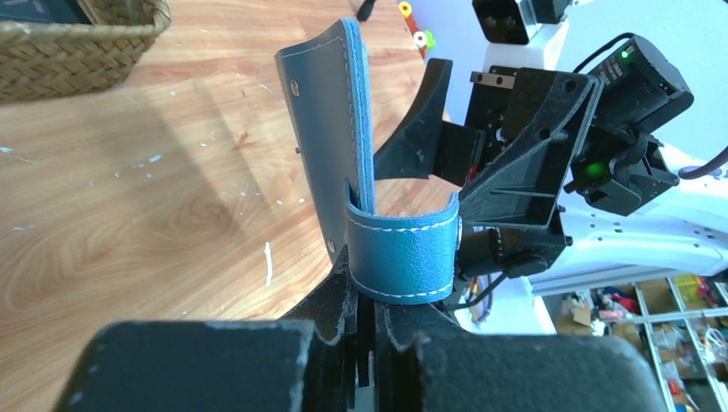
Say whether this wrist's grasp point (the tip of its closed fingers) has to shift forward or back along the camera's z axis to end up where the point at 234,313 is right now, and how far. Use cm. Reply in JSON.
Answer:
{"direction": "forward", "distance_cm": 10.1}

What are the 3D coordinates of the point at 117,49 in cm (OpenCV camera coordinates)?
(-12.9, -8.2, 18.7)

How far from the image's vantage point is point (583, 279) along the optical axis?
0.743 metres

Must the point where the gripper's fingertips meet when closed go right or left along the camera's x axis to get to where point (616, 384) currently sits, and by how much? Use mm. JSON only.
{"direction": "right", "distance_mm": 22}

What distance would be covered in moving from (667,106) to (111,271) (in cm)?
40.3

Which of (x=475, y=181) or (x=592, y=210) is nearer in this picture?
(x=475, y=181)

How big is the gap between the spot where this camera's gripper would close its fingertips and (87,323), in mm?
151

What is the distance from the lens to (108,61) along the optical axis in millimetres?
192

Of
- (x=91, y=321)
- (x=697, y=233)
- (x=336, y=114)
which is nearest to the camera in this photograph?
(x=336, y=114)

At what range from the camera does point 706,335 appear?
3692mm

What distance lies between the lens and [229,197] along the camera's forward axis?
0.896ft

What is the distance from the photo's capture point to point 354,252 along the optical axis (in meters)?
0.090

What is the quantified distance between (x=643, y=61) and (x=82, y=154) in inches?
14.86

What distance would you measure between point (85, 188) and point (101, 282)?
0.053 metres

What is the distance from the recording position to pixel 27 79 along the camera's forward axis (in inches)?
6.76

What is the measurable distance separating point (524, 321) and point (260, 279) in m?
0.613

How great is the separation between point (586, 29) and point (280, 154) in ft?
1.925

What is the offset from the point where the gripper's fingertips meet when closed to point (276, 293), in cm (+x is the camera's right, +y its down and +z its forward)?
(-7.1, 4.7, 13.2)

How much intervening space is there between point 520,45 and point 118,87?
279 mm

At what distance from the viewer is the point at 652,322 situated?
158.44 inches

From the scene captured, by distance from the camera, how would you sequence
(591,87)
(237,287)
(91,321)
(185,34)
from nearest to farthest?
1. (91,321)
2. (591,87)
3. (237,287)
4. (185,34)

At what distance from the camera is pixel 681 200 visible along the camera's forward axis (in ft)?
1.191

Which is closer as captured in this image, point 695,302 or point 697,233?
point 697,233

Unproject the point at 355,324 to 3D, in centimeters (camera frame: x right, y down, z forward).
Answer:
(-0.3, 2.4, 7.7)

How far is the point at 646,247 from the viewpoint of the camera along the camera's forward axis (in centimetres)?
44.1

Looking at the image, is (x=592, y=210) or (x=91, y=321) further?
(x=592, y=210)

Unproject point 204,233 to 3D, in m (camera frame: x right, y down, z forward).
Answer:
(-0.112, 0.016, 0.249)
